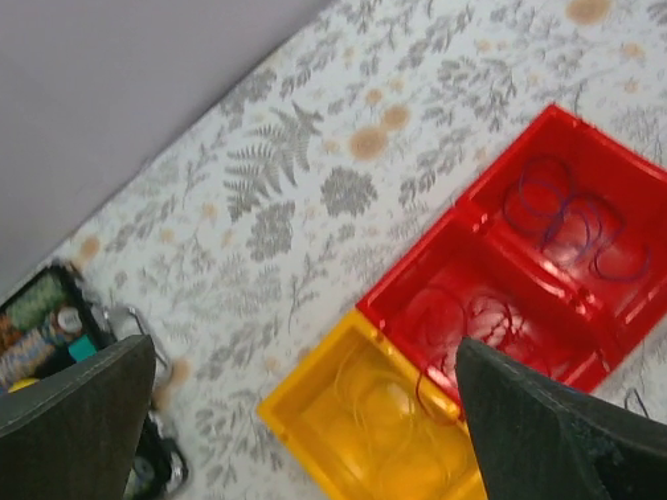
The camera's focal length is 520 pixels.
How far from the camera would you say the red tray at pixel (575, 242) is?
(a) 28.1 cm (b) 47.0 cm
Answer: (b)
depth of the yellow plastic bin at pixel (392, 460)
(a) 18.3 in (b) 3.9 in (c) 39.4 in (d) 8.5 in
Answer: (a)
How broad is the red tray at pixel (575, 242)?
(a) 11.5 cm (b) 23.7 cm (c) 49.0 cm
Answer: (b)
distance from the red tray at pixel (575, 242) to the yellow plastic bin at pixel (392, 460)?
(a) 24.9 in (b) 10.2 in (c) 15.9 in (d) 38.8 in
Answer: (b)
